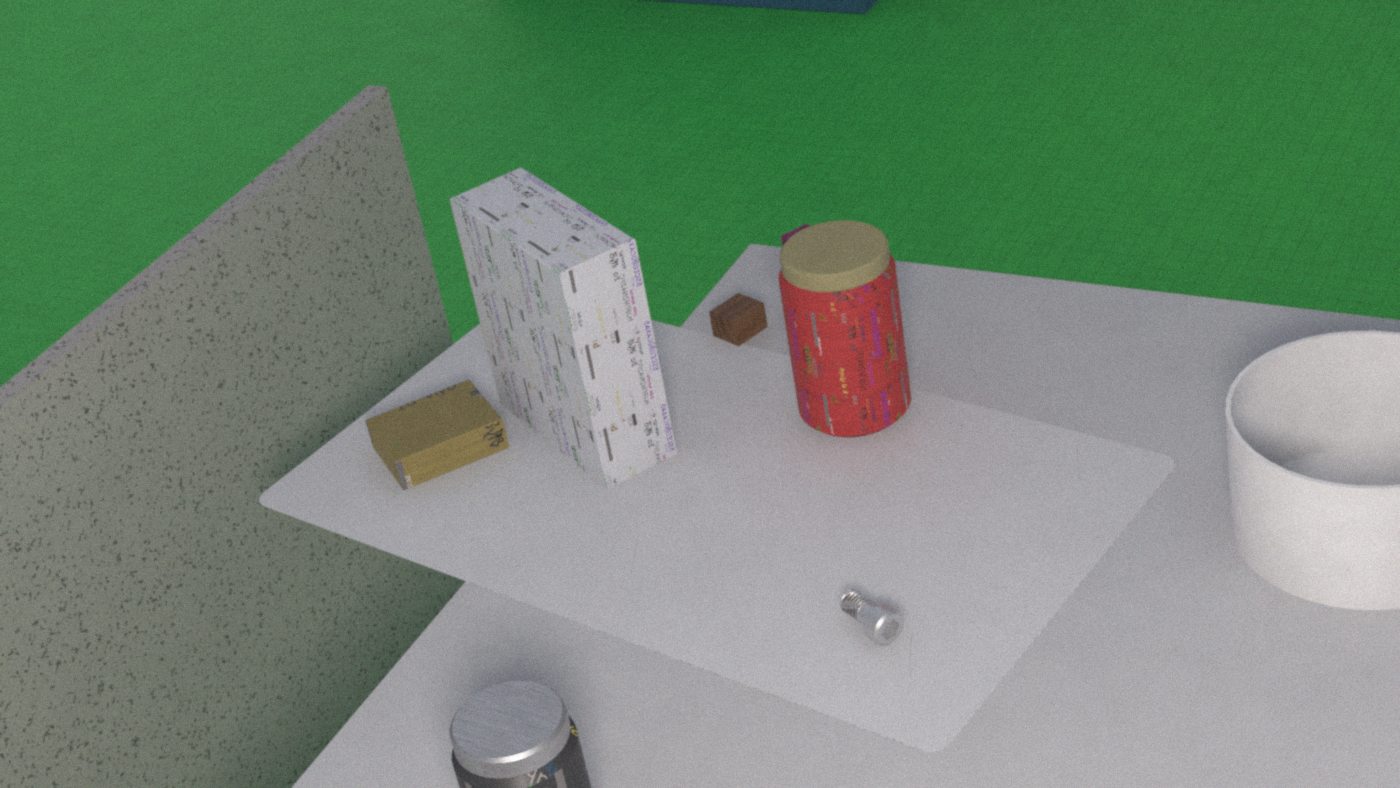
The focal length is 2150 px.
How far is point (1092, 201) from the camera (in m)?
3.441
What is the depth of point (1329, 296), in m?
3.113
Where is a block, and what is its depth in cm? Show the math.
Location: (738, 319)
Opposite edges: (713, 335), (763, 303)
Apparent size = √((763 - 713)² + (335 - 303)²) = 59 px
Physical size ≈ 4.6 cm
Distance from the camera = focal length · physical size / apparent size = 2150 · 4.6 / 59 = 167.6 cm
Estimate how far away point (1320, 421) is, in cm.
143.1
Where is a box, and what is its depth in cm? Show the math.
Location: (566, 325)
Opposite edges: (531, 174), (608, 488)
Apparent size = √((608 - 531)² + (488 - 174)²) = 323 px
Physical size ≈ 23.4 cm
Distance from the camera = focal length · physical size / apparent size = 2150 · 23.4 / 323 = 155.8 cm
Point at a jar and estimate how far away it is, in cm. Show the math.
Location: (517, 740)
Opposite edges: (450, 734), (577, 734)
Apparent size = 577 - 450 = 127 px
Physical size ≈ 6.8 cm
Distance from the camera = focal length · physical size / apparent size = 2150 · 6.8 / 127 = 115.1 cm
